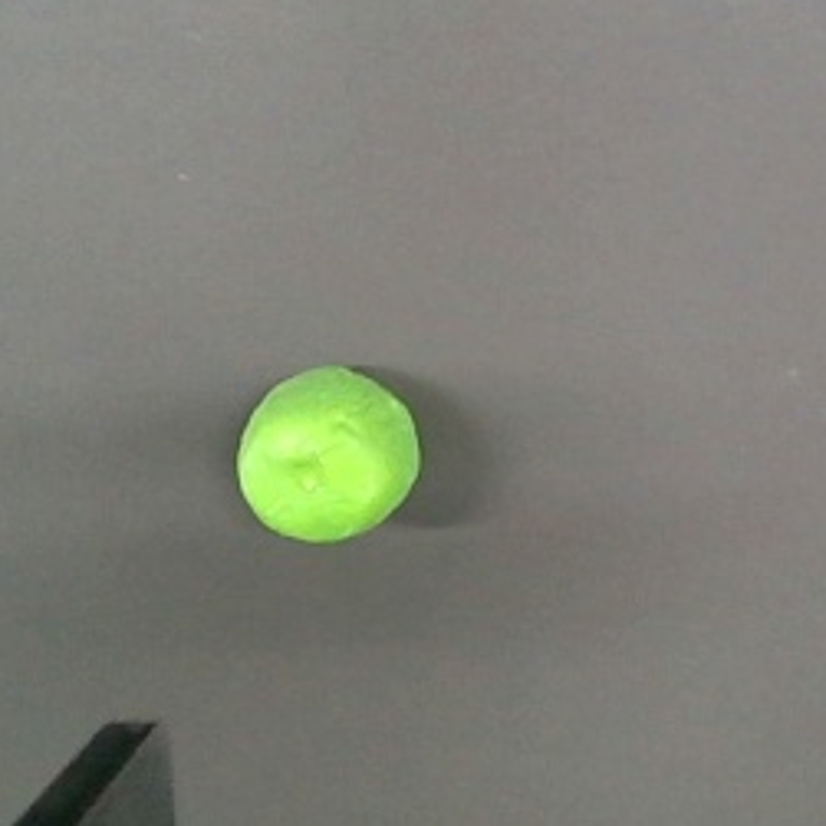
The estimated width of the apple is 7.9 cm.
